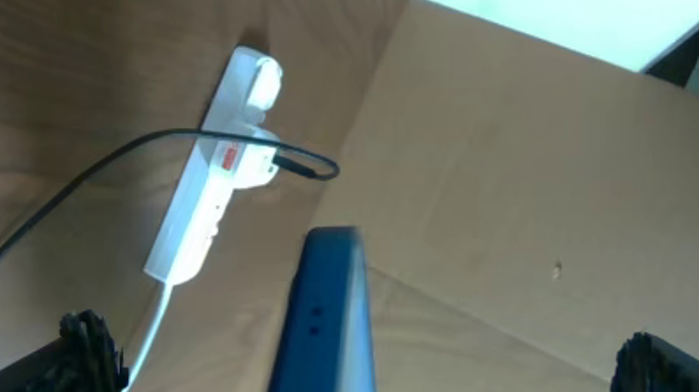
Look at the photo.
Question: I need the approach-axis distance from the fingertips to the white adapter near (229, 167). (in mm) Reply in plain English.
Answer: Roughly 327 mm ahead of the tips.

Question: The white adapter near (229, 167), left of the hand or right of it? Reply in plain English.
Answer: Confirmed: left.

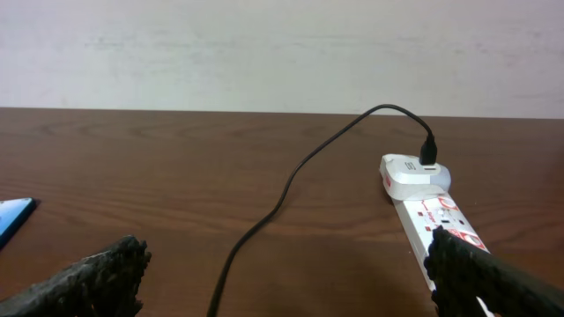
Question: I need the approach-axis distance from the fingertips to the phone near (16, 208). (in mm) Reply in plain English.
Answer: Roughly 221 mm ahead of the tips.

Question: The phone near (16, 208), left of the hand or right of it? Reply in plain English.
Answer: Confirmed: left.

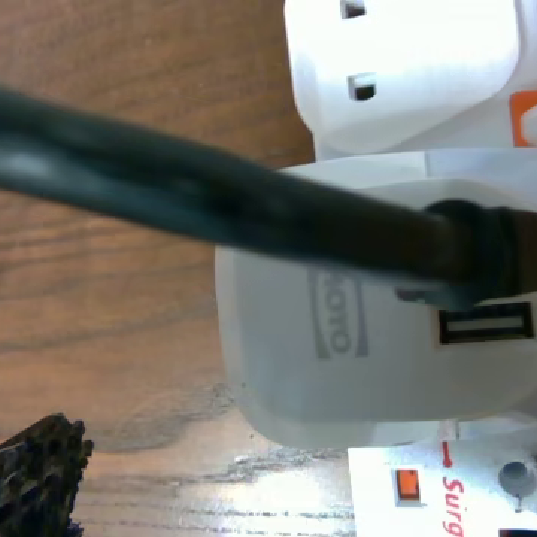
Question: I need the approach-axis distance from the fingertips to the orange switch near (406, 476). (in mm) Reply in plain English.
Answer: Roughly 7 mm ahead of the tips.

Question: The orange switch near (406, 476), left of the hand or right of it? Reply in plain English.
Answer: Confirmed: right.

